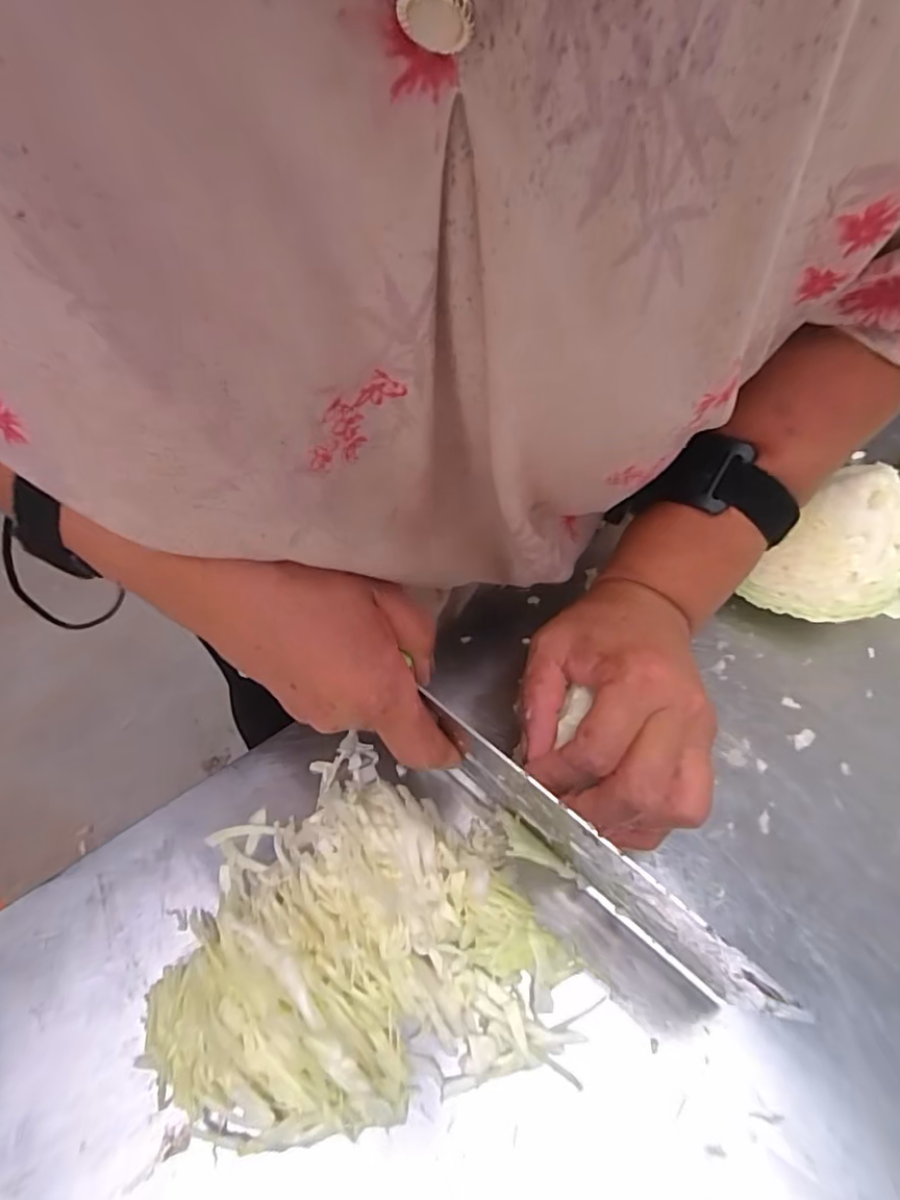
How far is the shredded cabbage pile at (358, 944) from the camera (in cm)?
26.5
